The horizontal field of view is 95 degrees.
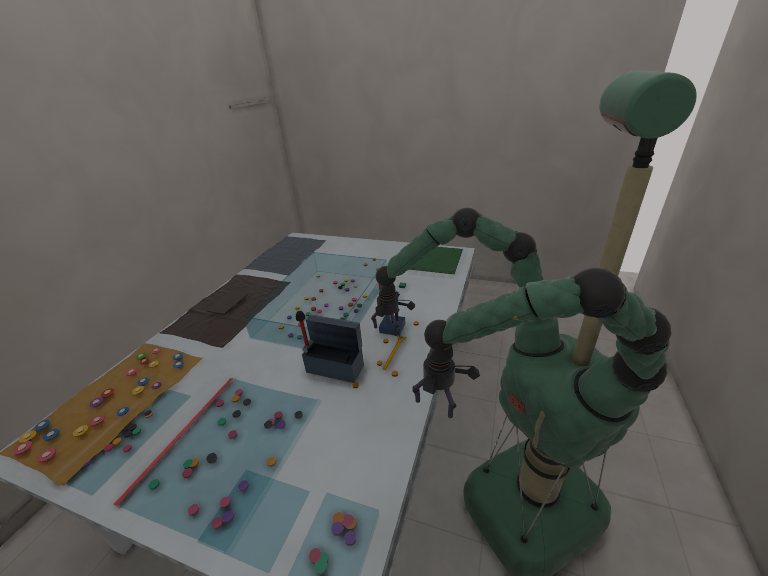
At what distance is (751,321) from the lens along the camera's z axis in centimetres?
163.0

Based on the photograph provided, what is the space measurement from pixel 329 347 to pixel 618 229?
105.9 cm

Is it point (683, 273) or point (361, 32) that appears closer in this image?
point (683, 273)

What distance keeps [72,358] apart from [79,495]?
109.1cm

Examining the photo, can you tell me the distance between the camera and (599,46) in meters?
2.260

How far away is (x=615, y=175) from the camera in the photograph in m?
2.598

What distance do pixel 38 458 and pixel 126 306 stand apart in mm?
1101

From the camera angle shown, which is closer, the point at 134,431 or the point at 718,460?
the point at 134,431

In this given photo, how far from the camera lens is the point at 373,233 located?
11.570ft

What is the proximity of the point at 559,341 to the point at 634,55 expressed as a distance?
2.183m

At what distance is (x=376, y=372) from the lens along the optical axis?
56.99 inches

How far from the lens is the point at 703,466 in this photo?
1.773m

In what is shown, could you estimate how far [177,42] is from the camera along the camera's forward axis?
87.11 inches

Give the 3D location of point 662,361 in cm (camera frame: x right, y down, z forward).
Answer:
(63.9, 16.9, 81.2)

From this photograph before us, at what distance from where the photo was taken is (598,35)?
2.235 m

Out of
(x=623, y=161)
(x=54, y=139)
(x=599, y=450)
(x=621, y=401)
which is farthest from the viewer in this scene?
(x=623, y=161)

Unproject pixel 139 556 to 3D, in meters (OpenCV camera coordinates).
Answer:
(-1.101, 1.209, 1.594)

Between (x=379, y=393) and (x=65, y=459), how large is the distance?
1086 mm

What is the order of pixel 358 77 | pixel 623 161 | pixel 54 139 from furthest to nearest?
pixel 358 77 → pixel 623 161 → pixel 54 139

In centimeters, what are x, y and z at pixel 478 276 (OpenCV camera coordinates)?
(90.6, -11.0, 339.5)

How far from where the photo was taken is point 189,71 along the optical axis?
2.316 m

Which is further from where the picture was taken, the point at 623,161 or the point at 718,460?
the point at 623,161

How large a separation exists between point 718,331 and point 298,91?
11.000 ft
